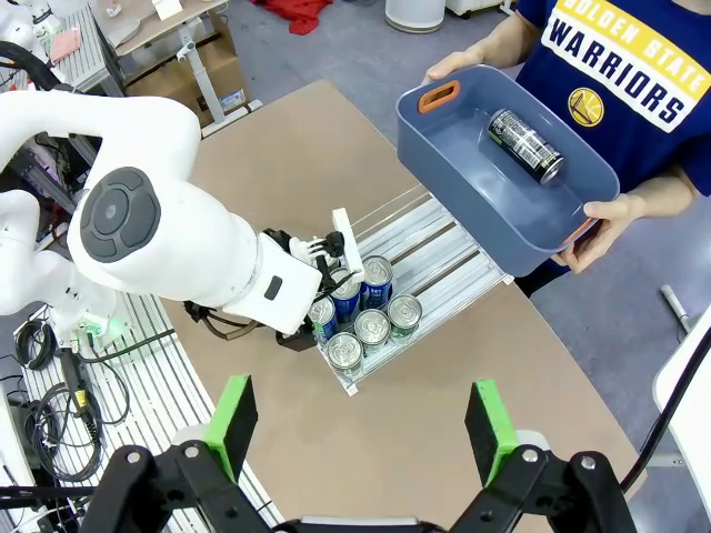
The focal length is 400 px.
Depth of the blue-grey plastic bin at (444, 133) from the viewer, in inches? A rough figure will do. around 23 inches
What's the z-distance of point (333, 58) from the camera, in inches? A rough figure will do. around 86 inches
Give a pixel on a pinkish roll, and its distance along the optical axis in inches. not visible
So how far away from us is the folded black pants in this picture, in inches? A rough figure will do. can't see any folded black pants
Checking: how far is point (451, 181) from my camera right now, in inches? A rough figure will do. around 19 inches
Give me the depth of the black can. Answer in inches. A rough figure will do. around 20 inches
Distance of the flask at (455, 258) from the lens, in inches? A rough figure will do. no flask visible
